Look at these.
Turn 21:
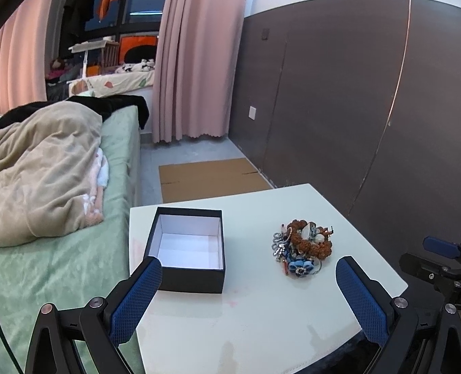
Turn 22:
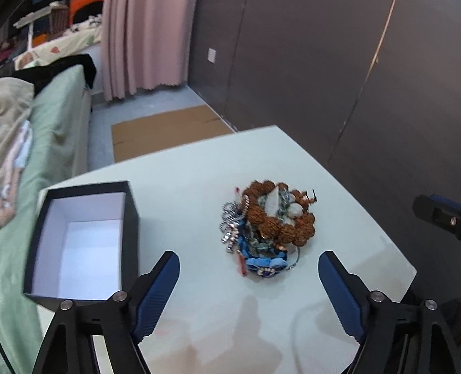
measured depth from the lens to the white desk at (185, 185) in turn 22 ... 0.268 m.
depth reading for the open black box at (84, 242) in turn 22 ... 0.187 m.
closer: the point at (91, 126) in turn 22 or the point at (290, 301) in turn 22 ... The point at (290, 301) in turn 22.
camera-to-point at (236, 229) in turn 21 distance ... 0.378 m.
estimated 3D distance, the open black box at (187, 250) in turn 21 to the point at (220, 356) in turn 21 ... 0.178 m.
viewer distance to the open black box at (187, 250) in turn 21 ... 0.324 m.
